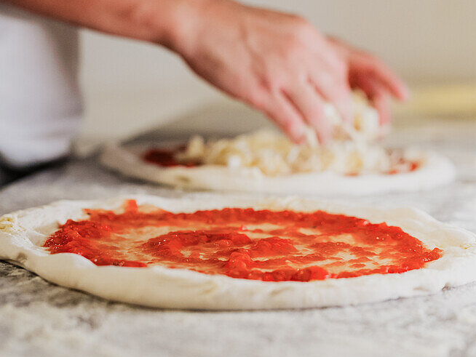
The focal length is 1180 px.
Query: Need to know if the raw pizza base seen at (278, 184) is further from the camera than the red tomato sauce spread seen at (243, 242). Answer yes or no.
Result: yes
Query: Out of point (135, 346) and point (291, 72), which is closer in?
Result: point (135, 346)
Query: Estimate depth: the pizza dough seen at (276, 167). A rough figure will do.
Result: roughly 98 cm
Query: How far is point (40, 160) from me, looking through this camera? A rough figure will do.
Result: roughly 104 cm
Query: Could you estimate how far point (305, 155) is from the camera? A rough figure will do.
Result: roughly 100 cm
